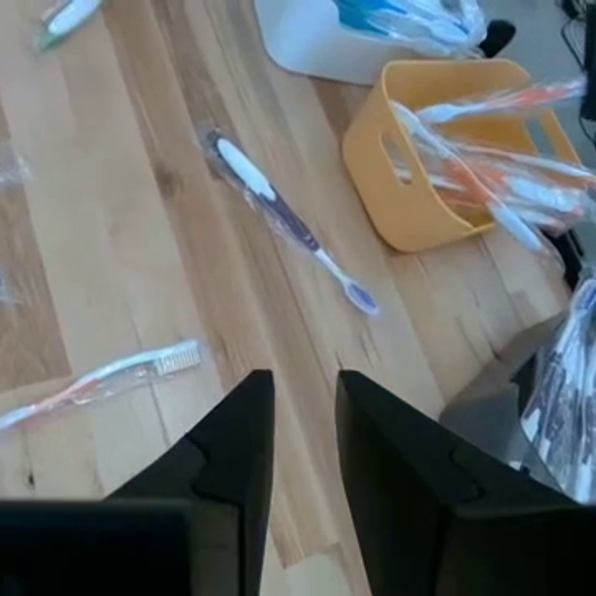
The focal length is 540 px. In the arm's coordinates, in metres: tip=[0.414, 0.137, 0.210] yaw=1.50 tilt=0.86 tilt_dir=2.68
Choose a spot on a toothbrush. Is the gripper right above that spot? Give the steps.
Toothbrush: pixel (252, 181)
Where the gripper would land: (112, 484)
Gap right in the picture ≈ 0.079 m
Gap up in the picture ≈ 0.219 m
Picture right, in the arm's axes = (cos(yaw), sin(yaw)) = (cos(1.50), sin(1.50)) = (0.071, 0.997)
Picture up, in the arm's axes = (-sin(yaw), cos(yaw)) = (-0.997, 0.071)
Move = gap right × picture right + gap up × picture up = 0.079 × (0.071, 0.997) + 0.219 × (-0.997, 0.071) = (-0.213, 0.094) m
New position = tip + move = (0.414, 0.137) + (-0.213, 0.094) = (0.201, 0.231) m
Length of the move = √((-0.213)² + 0.094²) = 0.233 m
Lined up (within 0.02 m)? 0.233 ≥ 0.02, so no
